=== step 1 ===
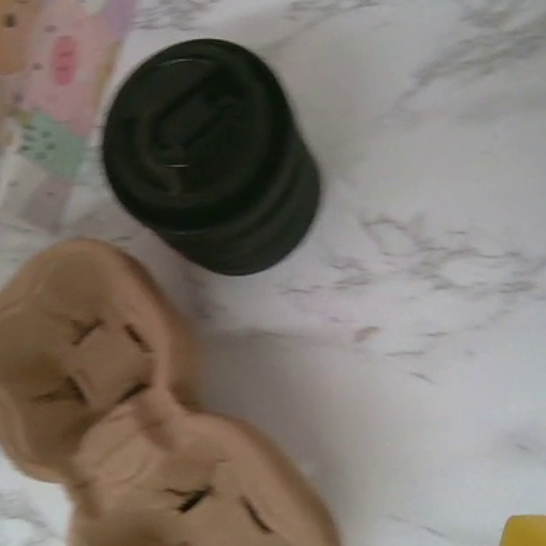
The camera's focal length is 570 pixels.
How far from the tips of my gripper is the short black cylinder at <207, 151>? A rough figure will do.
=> about 18 cm
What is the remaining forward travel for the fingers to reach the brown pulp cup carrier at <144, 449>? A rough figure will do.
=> about 13 cm
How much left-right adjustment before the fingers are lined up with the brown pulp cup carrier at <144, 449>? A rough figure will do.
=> 3 cm to the left
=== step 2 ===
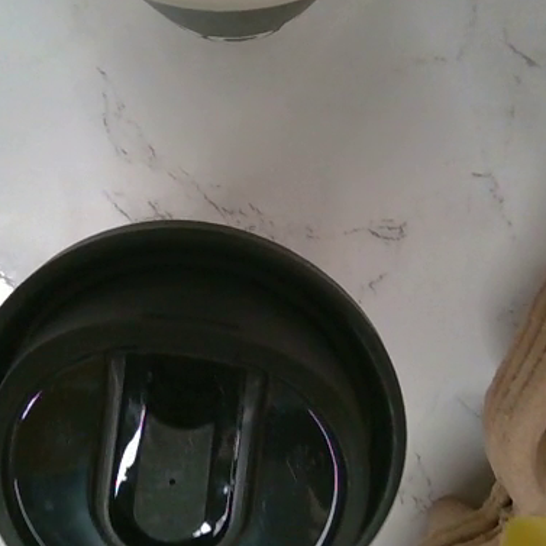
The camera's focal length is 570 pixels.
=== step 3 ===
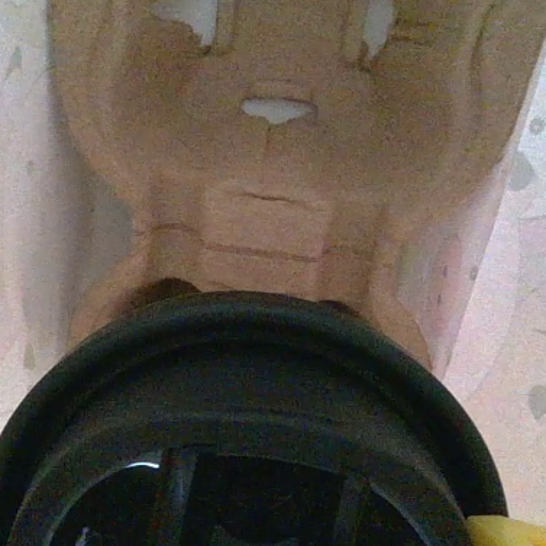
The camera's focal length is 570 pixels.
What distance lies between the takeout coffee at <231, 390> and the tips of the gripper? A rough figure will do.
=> about 3 cm
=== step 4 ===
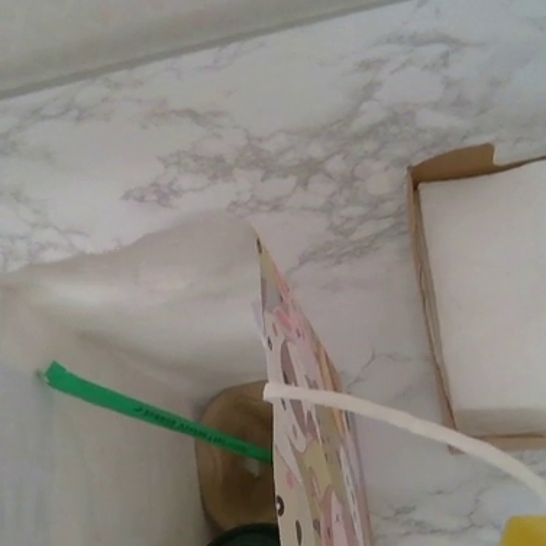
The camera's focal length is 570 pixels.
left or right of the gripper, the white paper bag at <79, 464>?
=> left
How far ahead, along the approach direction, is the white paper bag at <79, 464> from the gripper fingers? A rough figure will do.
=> about 14 cm
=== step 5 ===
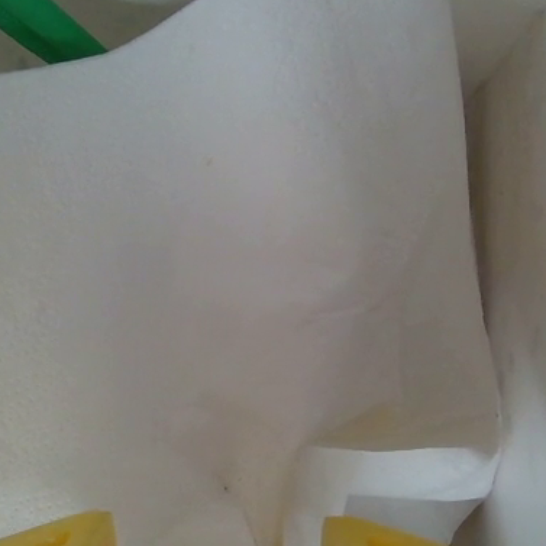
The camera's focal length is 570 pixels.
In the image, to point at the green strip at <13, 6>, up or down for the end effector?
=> up
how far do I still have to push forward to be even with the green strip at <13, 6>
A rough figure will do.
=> about 4 cm
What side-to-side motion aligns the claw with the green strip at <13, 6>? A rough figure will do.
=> 4 cm to the left
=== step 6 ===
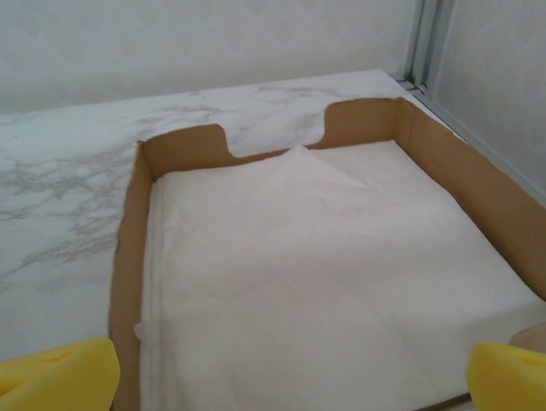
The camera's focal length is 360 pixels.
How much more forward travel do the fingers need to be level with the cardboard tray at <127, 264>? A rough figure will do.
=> about 8 cm
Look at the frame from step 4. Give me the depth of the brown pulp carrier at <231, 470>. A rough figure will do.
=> about 41 cm
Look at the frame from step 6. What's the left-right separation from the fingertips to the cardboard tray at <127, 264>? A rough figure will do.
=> 8 cm to the left
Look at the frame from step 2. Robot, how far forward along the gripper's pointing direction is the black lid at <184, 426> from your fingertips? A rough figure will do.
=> about 1 cm
